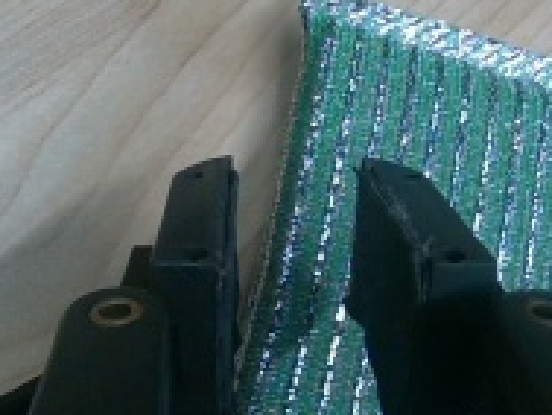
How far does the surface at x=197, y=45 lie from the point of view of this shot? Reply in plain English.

I'd estimate 14.1 cm.

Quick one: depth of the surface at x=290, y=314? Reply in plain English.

11.3 cm from the camera.

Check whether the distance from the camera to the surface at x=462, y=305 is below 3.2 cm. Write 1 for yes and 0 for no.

0

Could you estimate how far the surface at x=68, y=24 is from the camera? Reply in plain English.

Roughly 13.5 cm.

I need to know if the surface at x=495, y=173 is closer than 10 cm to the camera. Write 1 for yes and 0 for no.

0

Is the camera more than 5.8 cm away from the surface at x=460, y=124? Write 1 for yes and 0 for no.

1

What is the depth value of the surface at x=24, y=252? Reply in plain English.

Roughly 12.5 cm from the viewpoint.

